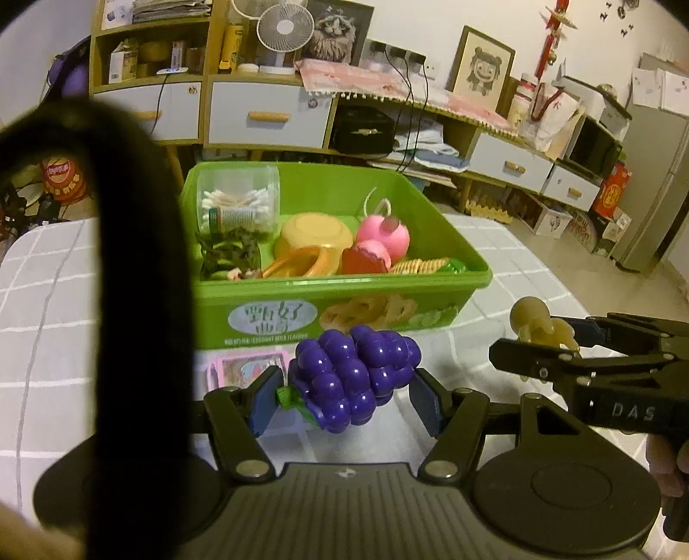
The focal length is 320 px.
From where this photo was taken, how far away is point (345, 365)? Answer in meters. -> 0.124
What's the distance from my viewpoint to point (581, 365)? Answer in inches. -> 4.6
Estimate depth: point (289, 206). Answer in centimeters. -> 35.9
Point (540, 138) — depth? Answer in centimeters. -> 106.8
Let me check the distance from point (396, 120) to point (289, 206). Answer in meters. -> 0.854
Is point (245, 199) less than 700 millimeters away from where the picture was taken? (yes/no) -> Yes.
